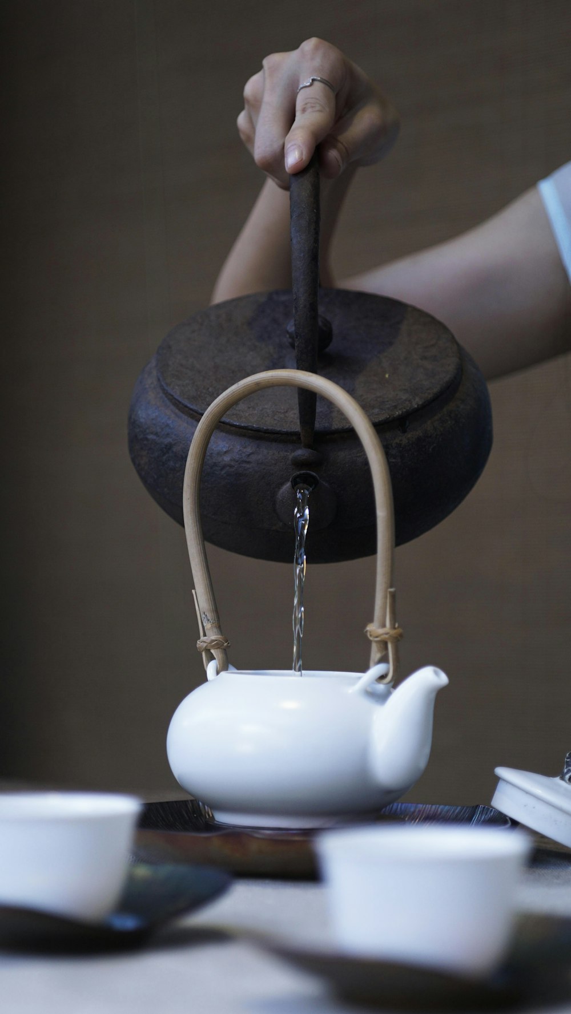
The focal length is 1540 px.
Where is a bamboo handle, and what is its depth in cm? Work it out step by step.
Position in the image: (380, 504)
Edge pixels: (249, 376), (383, 681)
Size in the image = √((383 − 249)² + (681 − 376)²) = 333 px
Actual size ≈ 17.1 cm
Depth = focal length × actual size / size in the image = 1540 × 17.1 / 333 = 79.1 cm
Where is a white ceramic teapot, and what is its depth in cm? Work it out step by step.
Position in the image: (293, 711)
Edge pixels: (289, 370), (305, 824)
Size in the image = √((305 − 289)² + (824 − 370)²) = 454 px
Actual size ≈ 21.9 cm
Depth = focal length × actual size / size in the image = 1540 × 21.9 / 454 = 74.3 cm
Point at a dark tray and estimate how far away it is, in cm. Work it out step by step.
Position in the image: (268, 845)
Edge pixels: (137, 845), (511, 823)
Size in the image = √((511 − 137)² + (845 − 823)²) = 375 px
Actual size ≈ 17.2 cm
Depth = focal length × actual size / size in the image = 1540 × 17.2 / 375 = 70.6 cm
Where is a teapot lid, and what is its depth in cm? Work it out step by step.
Position in the image: (357, 359)
Edge pixels: (156, 359), (461, 362)
Size in the image = √((461 − 156)² + (362 − 359)²) = 305 px
Actual size ≈ 18.1 cm
Depth = focal length × actual size / size in the image = 1540 × 18.1 / 305 = 91.4 cm
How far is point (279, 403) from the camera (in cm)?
87.7
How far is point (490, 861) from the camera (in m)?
0.526
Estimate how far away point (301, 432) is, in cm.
83.9
